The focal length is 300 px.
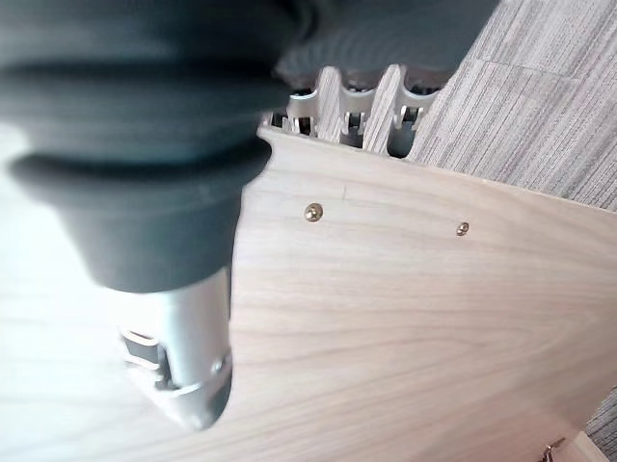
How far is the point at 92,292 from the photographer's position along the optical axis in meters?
0.111

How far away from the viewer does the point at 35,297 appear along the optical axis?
4.20 inches

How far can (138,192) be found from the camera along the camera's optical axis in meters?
0.057

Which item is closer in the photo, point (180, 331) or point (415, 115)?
point (180, 331)

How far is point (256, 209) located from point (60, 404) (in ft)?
0.385

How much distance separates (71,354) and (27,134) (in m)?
0.102

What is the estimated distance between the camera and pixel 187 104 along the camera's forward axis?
52 mm

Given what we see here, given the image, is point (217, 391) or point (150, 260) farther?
point (217, 391)

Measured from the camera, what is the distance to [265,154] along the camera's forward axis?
2.77 inches

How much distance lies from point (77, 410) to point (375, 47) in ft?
0.572

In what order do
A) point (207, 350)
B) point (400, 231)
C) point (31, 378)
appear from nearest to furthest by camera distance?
1. point (207, 350)
2. point (31, 378)
3. point (400, 231)

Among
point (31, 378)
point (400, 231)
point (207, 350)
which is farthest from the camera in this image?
point (400, 231)

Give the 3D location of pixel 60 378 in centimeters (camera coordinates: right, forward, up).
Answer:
(-9.5, 12.4, -5.4)

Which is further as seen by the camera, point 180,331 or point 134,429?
point 134,429

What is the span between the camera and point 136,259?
0.069 m

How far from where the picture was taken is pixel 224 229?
0.244 feet

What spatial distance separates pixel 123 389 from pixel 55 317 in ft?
0.153

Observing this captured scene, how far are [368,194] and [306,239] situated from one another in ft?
0.123

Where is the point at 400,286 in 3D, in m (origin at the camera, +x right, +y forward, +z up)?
(0.065, 0.186, -0.025)

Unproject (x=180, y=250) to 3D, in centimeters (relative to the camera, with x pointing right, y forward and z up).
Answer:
(-2.6, 7.0, -0.1)

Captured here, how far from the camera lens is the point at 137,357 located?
0.083 m

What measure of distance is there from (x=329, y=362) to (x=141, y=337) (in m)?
0.134

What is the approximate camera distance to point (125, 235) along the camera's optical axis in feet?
0.211
